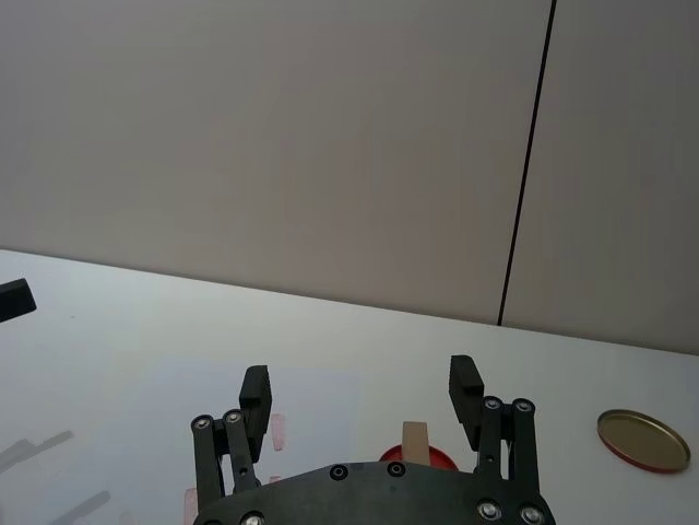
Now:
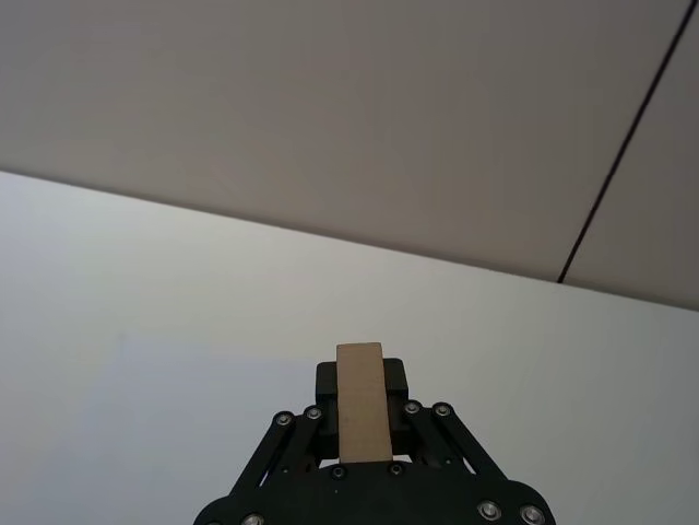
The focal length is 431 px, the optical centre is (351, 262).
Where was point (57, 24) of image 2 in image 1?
[129, 156]
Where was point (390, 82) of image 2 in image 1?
[351, 183]
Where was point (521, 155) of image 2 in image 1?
[447, 229]
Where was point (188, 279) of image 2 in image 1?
[202, 324]
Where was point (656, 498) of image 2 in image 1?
[561, 472]
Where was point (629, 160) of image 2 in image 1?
[522, 228]
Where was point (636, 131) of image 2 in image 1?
[522, 208]
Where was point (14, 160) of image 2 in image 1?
[79, 251]
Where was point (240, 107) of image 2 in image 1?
[249, 205]
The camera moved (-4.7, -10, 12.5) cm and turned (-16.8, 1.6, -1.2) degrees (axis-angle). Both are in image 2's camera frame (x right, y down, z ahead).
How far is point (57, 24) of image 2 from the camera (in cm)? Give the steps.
In image 1: (129, 156)
Lens distortion: small
Corrected for the turn = (129, 156) rotated by (16.8, -1.6, 1.2) degrees = (87, -2)
Shift in x = 87 - 57 = 30 px
Pixels from centre = 87 - 351 = -264 px
Depth = (focal length · move right - pixels from centre · move ahead) / shift = (431 · (-4.7) - (-264) · 12.5) / 30 = (-2025.7 - (-3300)) / 30 = 1274.3 / 30 = 42.5 cm
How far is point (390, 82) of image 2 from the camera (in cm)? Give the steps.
In image 1: (351, 183)
Lens distortion: small
Corrected for the turn = (351, 183) rotated by (16.8, -1.6, 1.2) degrees = (341, 40)
Shift in x = 341 - 390 = -49 px
Pixels from centre = 341 - 351 = -10 px
Depth = (focal length · move right - pixels from centre · move ahead) / shift = (431 · (-4.7) - (-10) · 12.5) / (-49) = (-2025.7 - (-125)) / (-49) = -1900.7 / (-49) = 38.8 cm
